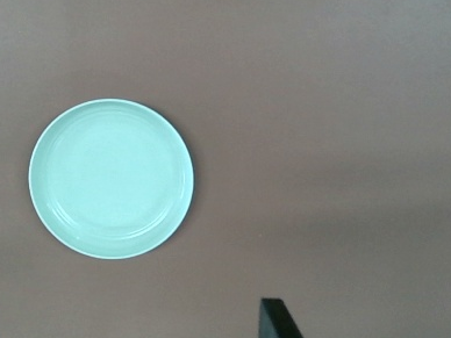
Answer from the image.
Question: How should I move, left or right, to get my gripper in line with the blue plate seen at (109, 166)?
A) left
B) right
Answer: A)

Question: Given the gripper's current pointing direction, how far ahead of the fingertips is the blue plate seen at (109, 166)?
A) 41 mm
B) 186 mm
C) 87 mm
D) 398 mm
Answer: D)

